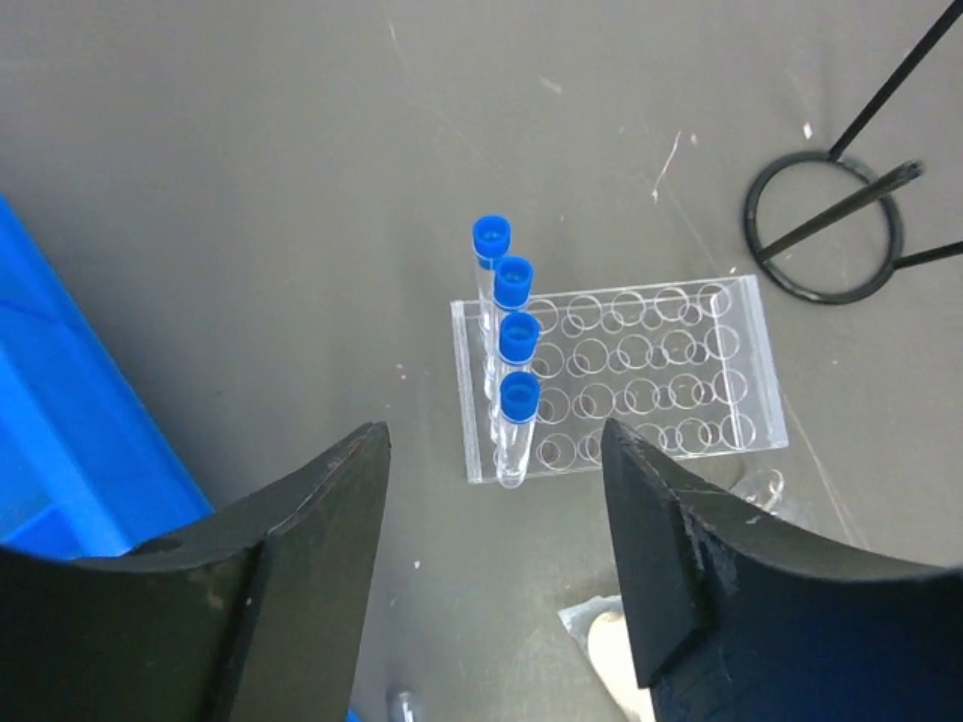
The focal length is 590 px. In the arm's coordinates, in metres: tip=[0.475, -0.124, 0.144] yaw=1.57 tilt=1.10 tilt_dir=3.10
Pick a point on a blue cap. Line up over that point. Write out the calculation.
Blue cap: pixel (519, 387)
Where the gripper would land: (478, 465)
Error right in the picture ≈ 0.011 m
Error up in the picture ≈ 0.020 m
Picture right, in the arm's axes = (cos(yaw), sin(yaw)) = (cos(1.57), sin(1.57)) = (0.001, 1.000)
Picture up, in the arm's axes = (-sin(yaw), cos(yaw)) = (-1.000, 0.001)
Move = error right × picture right + error up × picture up = 0.011 × (0.001, 1.000) + 0.020 × (-1.000, 0.001) = (-0.020, 0.011) m
Goal = tip + move = (0.475, -0.124) + (-0.020, 0.011) = (0.455, -0.113) m
Distance to move = √((-0.020)² + 0.011²) = 0.023 m
Lined up before moving (within 0.02 m)? 0.023 ≥ 0.02, so no
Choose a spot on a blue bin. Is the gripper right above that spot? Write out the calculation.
Blue bin: pixel (95, 482)
Where the gripper would land: (478, 465)
Error right in the picture ≈ -0.122 m
Error up in the picture ≈ -0.010 m
Picture right, in the arm's axes = (cos(yaw), sin(yaw)) = (cos(1.57), sin(1.57)) = (0.001, 1.000)
Picture up, in the arm's axes = (-sin(yaw), cos(yaw)) = (-1.000, 0.001)
Move = error right × picture right + error up × picture up = -0.122 × (0.001, 1.000) + (-0.010) × (-1.000, 0.001) = (0.010, -0.122) m
Goal = tip + move = (0.475, -0.124) + (0.010, -0.122) = (0.485, -0.246) m
Distance to move = √(0.010² + (-0.122)²) = 0.122 m
Lined up (within 0.02 m)? 0.122 ≥ 0.02, so no
